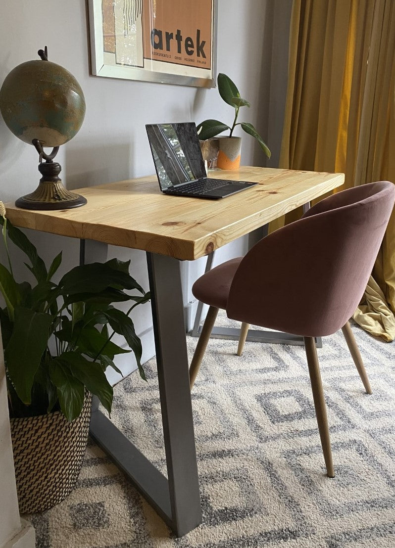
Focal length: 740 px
In the real world, the longest dimension of the laptop near (x=185, y=163) is about 0.34 metres.
Between the globe stand near (x=50, y=187) and the laptop keyboard near (x=198, y=187), the one lying at greater depth is the laptop keyboard.
Width-wise, the globe stand near (x=50, y=187) comes in at 0.19 metres.
